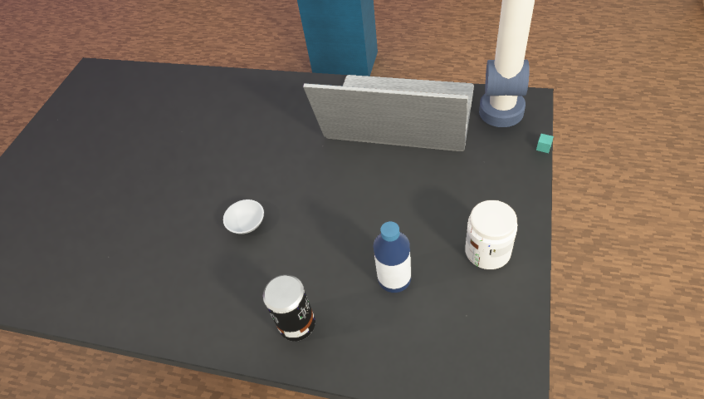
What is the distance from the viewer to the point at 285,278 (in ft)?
2.80

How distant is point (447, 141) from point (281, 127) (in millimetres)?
395

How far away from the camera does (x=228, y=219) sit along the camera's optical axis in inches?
42.44

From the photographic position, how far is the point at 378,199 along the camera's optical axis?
3.567 ft

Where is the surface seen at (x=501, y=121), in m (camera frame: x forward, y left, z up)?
(1.155, -0.327, 0.169)

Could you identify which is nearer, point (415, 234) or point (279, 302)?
point (279, 302)

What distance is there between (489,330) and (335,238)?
1.099ft

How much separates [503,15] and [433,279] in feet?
1.67

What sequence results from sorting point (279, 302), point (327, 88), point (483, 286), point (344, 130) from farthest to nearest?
point (344, 130), point (327, 88), point (483, 286), point (279, 302)

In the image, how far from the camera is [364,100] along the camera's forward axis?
1.03 m

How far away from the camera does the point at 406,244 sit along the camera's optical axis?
0.87 meters

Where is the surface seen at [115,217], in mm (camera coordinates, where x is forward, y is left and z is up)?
(1135, 506, -38)

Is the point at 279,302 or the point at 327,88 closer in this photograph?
the point at 279,302

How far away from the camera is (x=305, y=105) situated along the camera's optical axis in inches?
50.68

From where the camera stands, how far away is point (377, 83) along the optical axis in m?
1.29

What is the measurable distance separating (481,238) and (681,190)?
1216 mm

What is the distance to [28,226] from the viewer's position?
3.760 ft

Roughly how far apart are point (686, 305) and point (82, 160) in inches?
65.21

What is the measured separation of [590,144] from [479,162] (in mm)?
995

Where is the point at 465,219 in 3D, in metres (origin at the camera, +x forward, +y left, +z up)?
(1.033, -0.221, -0.040)

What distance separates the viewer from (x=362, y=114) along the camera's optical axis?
108.0 cm

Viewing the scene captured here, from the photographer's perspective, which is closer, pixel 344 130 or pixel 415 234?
pixel 415 234

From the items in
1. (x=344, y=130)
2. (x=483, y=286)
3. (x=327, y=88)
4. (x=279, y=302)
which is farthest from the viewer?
(x=344, y=130)
